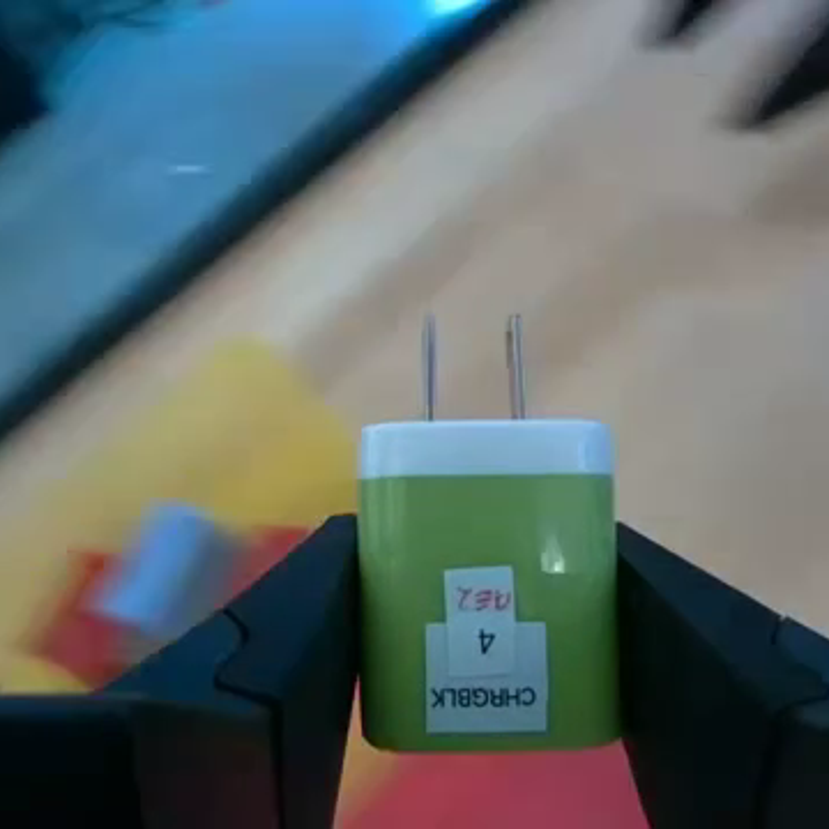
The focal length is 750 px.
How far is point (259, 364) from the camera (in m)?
0.426
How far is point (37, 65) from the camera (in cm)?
243.6
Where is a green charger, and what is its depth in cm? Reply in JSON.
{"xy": [487, 491], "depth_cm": 8.8}
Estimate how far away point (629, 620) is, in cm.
8.7
